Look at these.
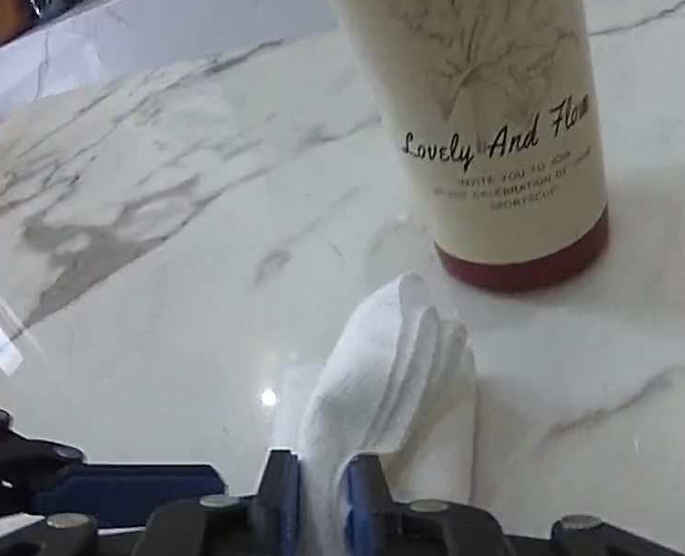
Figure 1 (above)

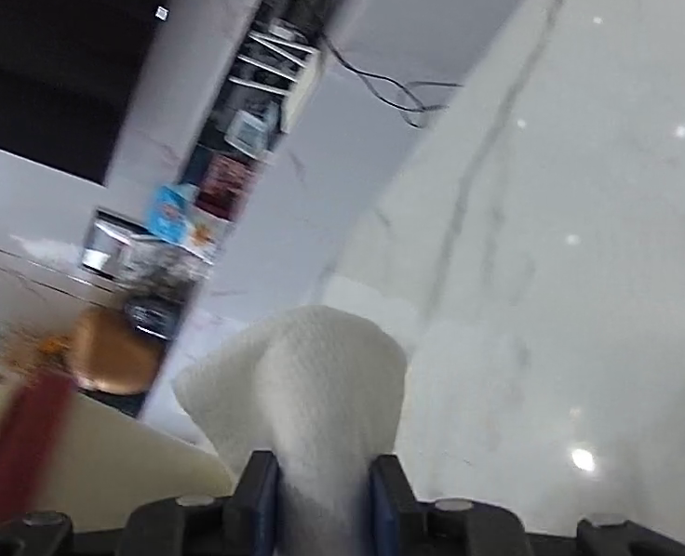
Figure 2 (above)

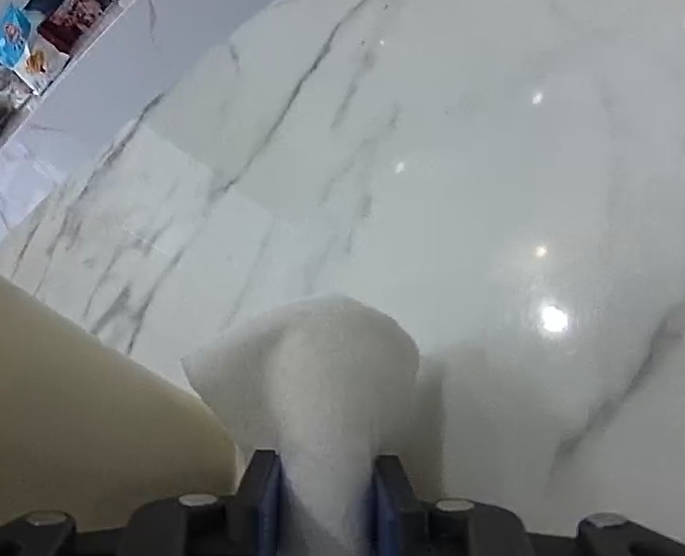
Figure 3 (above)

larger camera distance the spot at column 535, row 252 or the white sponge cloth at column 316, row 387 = spot at column 535, row 252
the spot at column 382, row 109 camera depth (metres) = 0.265
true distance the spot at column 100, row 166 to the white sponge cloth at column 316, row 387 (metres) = 0.434
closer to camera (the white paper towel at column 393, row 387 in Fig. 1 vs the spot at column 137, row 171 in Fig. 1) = white paper towel at column 393, row 387 in Fig. 1
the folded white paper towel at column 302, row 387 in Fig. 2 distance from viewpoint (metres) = 0.137
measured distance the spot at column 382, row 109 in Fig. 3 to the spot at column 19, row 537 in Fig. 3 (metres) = 0.219
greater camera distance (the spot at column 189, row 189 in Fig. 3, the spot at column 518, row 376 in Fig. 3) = spot at column 189, row 189 in Fig. 3
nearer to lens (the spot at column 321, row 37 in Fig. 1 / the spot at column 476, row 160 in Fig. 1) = spot at column 476, row 160 in Fig. 1
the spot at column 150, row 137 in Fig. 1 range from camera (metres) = 0.486
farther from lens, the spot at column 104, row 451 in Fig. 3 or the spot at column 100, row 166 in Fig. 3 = spot at column 100, row 166 in Fig. 3
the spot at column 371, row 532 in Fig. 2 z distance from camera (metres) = 0.116
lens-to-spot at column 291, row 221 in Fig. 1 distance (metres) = 0.326
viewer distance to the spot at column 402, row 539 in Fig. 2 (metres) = 0.094
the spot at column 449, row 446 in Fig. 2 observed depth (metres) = 0.317
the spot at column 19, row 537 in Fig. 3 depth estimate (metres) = 0.078
